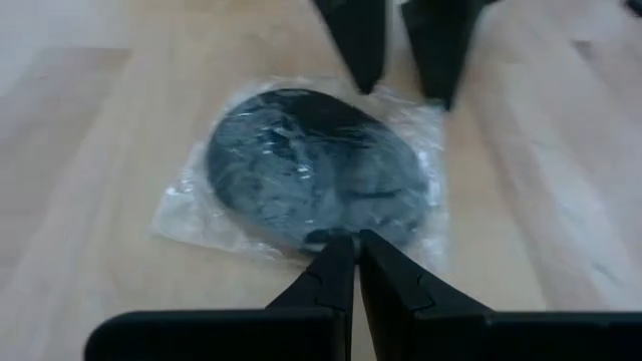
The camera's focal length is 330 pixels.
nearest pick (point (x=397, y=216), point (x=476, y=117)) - Point (x=397, y=216).
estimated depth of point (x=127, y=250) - 4.6 inches.
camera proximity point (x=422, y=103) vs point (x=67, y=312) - Point (x=67, y=312).
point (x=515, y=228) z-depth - 5.3 inches.
